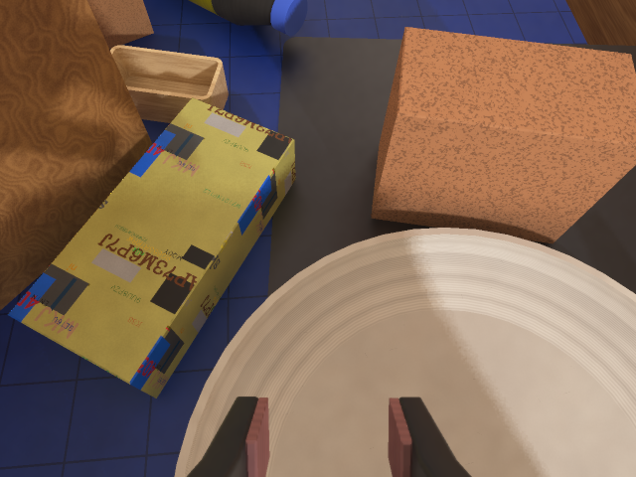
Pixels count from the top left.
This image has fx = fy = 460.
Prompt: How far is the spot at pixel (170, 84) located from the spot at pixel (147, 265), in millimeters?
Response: 173 mm

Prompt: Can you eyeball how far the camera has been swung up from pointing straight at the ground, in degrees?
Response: 28 deg

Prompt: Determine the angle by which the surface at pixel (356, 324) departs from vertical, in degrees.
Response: 70 deg

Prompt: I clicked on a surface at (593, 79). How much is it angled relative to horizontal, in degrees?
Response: 0 deg

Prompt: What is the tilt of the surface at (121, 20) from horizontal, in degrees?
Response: 90 deg

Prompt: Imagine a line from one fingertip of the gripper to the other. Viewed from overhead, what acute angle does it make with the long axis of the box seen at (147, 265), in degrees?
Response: 64 deg

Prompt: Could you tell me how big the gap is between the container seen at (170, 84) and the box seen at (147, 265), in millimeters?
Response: 12 mm

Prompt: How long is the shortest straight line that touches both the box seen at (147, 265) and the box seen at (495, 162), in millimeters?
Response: 53 mm

